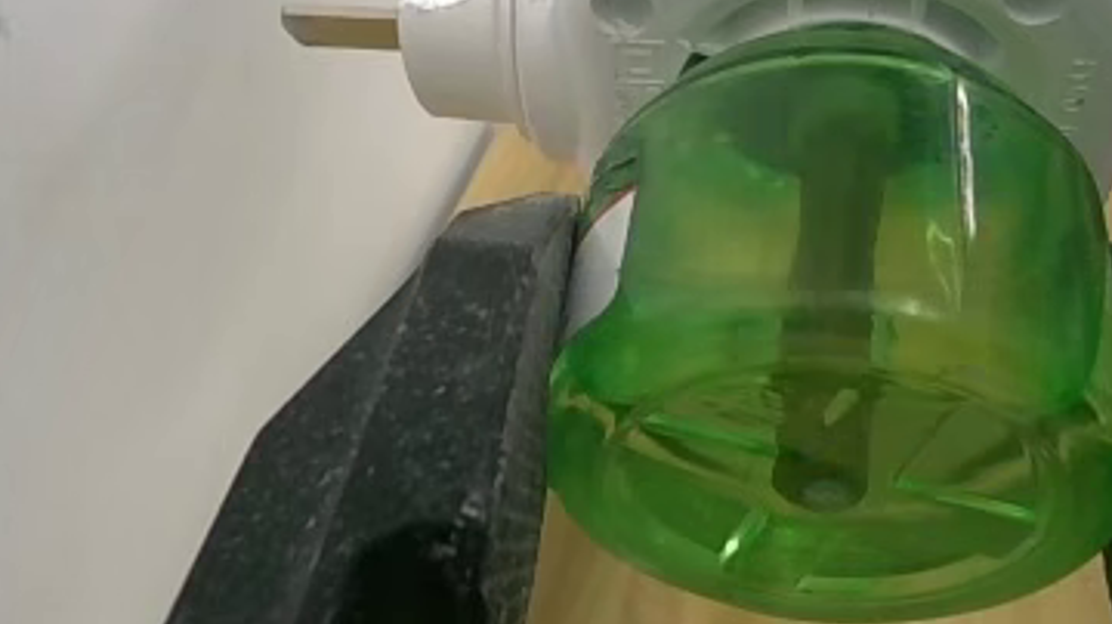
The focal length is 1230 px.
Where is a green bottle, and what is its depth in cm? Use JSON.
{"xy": [844, 375], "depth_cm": 7.2}
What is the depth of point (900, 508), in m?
0.08
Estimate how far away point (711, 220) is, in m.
0.08
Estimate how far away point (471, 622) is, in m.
0.06
